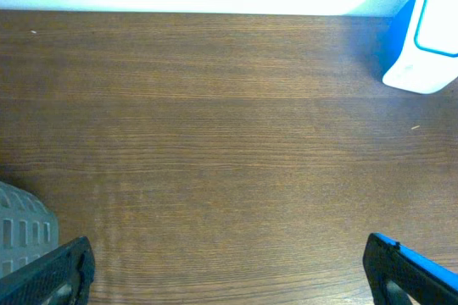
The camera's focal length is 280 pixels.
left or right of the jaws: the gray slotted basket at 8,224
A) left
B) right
A) left
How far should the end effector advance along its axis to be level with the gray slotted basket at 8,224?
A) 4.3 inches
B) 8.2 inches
A) 4.3 inches
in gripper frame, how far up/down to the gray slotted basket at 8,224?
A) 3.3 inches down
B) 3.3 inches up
A) 3.3 inches down
